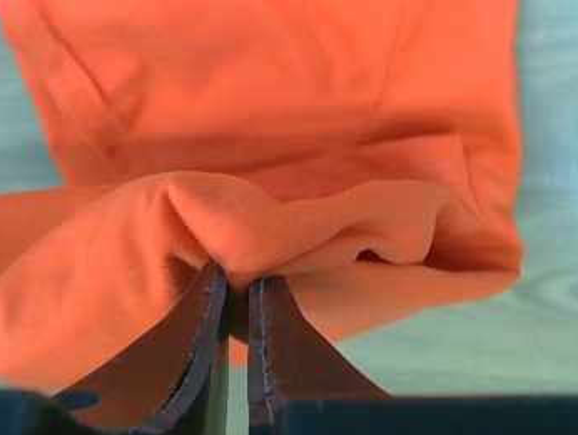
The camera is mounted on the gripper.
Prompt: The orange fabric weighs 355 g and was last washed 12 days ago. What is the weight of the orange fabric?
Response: 355 g

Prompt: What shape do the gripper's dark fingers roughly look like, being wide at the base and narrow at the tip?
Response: Triangular

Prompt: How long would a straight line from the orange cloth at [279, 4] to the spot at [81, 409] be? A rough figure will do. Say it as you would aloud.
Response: twenty-one centimetres

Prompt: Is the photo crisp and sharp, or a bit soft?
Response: A bit soft and blurry

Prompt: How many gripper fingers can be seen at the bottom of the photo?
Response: There are two gripper fingers.

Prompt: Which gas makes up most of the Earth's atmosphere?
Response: Nitrogen

